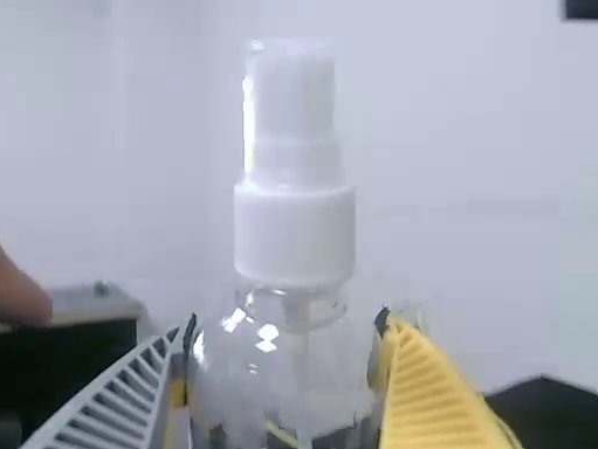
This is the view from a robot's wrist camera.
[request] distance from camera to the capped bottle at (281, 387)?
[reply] Its depth is about 11.0cm.
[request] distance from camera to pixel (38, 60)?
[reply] Its depth is about 170.6cm.
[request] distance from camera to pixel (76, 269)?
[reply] Its depth is about 181.4cm.
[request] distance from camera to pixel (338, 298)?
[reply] Its depth is about 11.3cm.
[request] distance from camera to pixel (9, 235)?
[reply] Its depth is about 174.2cm.
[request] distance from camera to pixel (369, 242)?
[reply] Its depth is about 108.5cm.
